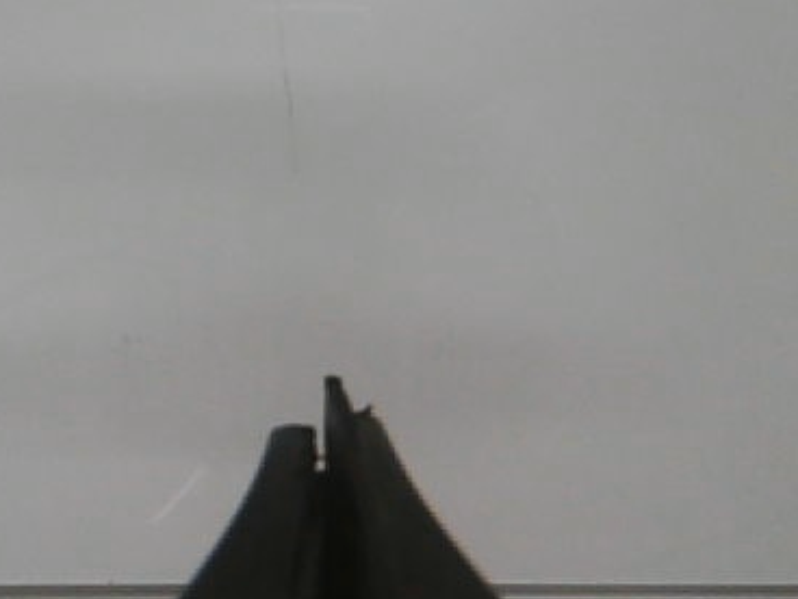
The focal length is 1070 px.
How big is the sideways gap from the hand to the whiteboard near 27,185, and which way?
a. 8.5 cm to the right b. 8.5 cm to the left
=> b. 8.5 cm to the left
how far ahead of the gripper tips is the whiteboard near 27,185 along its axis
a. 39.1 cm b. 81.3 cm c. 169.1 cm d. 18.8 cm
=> d. 18.8 cm
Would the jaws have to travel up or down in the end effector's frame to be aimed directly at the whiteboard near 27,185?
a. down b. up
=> a. down
